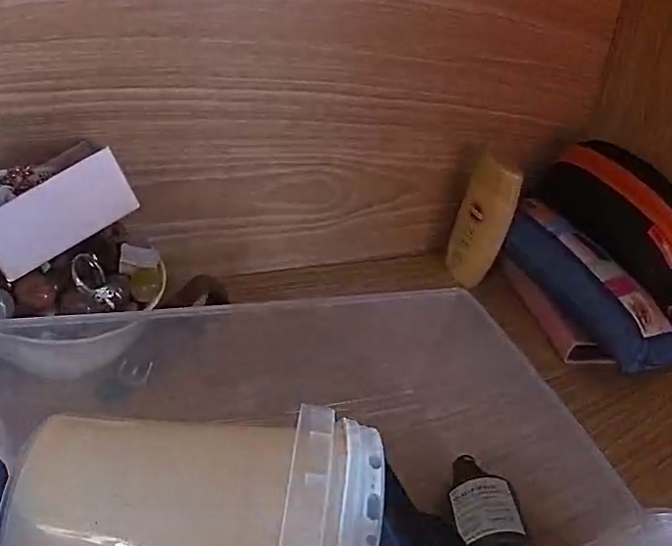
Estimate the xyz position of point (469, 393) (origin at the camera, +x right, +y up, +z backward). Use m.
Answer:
(0.074, -0.063, -0.315)

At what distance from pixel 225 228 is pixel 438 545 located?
12.67 inches

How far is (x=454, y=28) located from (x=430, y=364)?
0.230 m

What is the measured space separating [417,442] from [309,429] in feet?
0.755

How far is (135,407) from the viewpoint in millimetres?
283

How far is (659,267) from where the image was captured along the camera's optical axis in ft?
1.348

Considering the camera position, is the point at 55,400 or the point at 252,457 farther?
the point at 55,400

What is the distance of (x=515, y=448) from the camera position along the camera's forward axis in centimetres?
28.3

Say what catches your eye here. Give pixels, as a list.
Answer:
- clear plastic bin (518, 358)

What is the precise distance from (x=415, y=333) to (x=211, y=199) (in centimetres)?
15.2

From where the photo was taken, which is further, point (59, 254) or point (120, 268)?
point (120, 268)

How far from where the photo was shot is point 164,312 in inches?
9.49

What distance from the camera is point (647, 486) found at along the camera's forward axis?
1.119 feet

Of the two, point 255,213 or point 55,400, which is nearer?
point 55,400

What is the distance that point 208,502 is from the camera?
3.68 inches

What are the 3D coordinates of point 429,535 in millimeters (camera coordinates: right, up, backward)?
(17, -41, -89)

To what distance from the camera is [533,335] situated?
447 mm

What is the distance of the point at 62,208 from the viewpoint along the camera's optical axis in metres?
0.245
